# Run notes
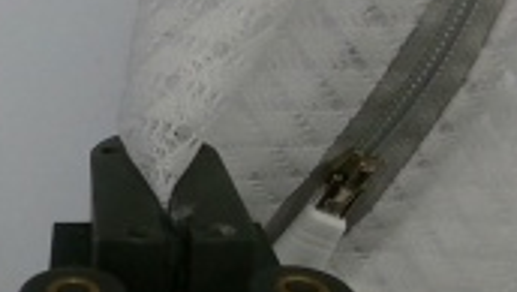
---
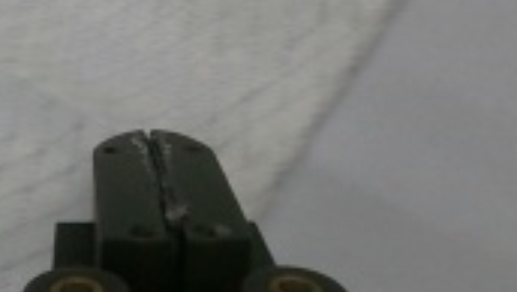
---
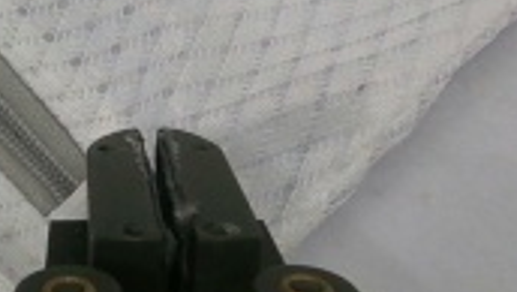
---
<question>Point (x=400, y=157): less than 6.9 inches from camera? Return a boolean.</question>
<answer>True</answer>
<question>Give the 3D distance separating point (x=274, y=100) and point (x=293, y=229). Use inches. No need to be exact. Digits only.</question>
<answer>1</answer>
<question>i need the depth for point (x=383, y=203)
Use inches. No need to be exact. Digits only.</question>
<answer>5</answer>
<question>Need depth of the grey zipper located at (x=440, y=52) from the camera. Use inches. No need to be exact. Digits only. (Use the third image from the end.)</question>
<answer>5</answer>
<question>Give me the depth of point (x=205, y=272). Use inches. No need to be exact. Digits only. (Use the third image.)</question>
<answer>3</answer>
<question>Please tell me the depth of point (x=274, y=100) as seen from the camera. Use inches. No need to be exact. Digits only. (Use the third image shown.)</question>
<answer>5</answer>
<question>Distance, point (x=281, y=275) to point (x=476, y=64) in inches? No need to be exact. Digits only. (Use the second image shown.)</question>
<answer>3</answer>
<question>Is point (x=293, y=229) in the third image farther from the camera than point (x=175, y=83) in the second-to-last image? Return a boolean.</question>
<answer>False</answer>
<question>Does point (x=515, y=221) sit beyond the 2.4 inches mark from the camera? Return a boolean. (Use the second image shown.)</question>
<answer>True</answer>
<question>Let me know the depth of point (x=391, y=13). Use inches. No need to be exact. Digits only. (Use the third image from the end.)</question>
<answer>5</answer>
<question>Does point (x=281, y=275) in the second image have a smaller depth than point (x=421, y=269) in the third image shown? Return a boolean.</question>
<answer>True</answer>
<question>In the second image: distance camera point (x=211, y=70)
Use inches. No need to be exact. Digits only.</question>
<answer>5</answer>
